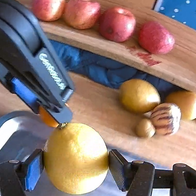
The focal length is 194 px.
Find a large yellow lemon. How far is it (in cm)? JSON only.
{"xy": [76, 158], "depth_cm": 12.0}
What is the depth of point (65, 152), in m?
0.122
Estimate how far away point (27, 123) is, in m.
0.237
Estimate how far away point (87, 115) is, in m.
0.281
